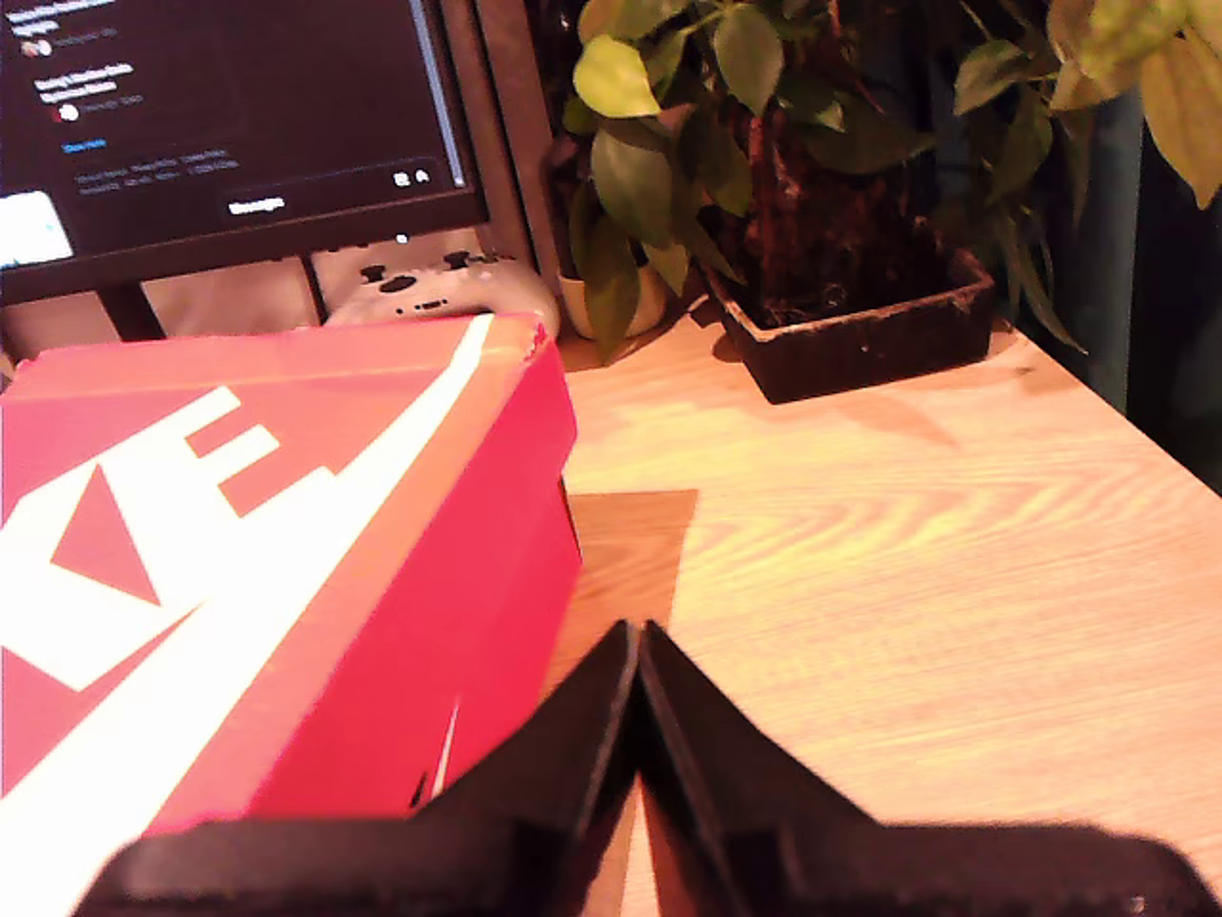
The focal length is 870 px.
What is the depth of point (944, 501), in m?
0.352
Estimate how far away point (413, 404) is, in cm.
26.6
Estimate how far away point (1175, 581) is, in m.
0.294
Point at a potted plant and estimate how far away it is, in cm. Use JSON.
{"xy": [745, 148], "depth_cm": 43.0}
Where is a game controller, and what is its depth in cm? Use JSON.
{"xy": [468, 285], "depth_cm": 55.1}
